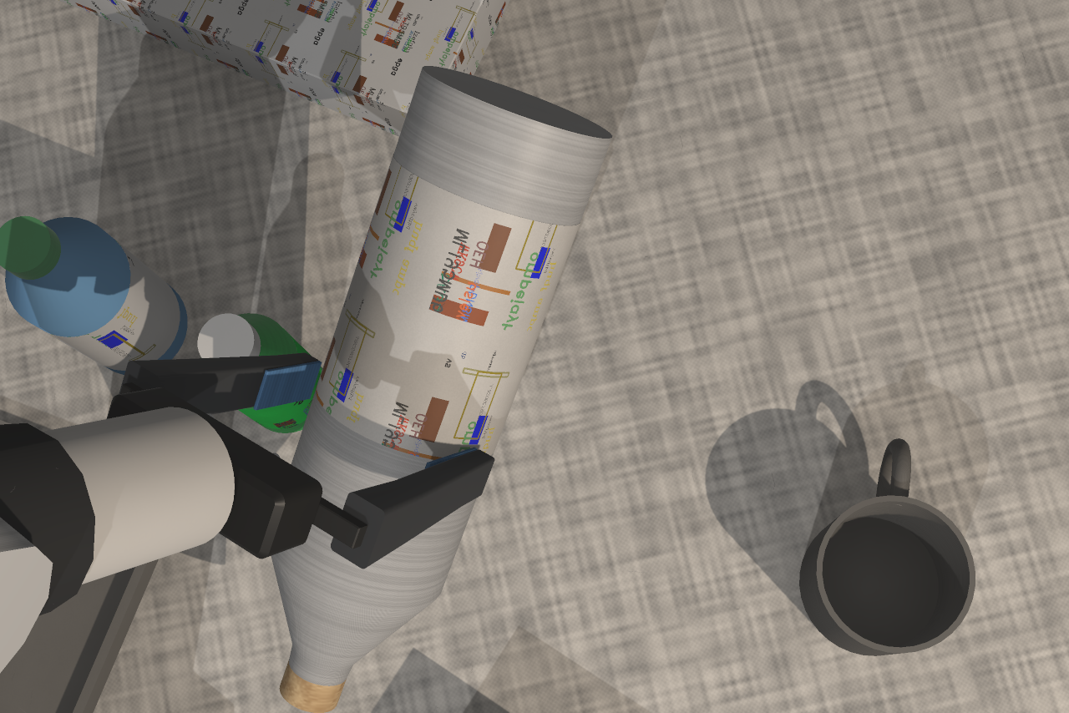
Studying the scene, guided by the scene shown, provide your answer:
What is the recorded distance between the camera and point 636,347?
2.734ft

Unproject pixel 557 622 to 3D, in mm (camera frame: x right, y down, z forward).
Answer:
(13, 154, 800)

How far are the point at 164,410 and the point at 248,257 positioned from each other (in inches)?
14.95

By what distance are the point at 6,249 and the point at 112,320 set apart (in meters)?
0.077

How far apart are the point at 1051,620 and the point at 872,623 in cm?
10.1

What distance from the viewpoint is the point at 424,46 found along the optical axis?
0.833 metres

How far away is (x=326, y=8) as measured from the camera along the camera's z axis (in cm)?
84.4

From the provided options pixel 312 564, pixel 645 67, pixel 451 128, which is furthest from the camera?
pixel 645 67

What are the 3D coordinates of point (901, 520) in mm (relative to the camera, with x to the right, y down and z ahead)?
(207, 92, 778)

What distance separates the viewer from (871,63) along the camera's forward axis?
864 mm

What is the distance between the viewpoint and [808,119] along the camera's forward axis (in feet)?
2.816

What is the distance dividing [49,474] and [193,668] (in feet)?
1.377

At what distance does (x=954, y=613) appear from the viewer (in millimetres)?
722

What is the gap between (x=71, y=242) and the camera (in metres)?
0.724

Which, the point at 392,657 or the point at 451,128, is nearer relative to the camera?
the point at 451,128

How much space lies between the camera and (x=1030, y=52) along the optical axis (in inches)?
33.76

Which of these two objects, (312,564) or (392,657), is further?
(392,657)
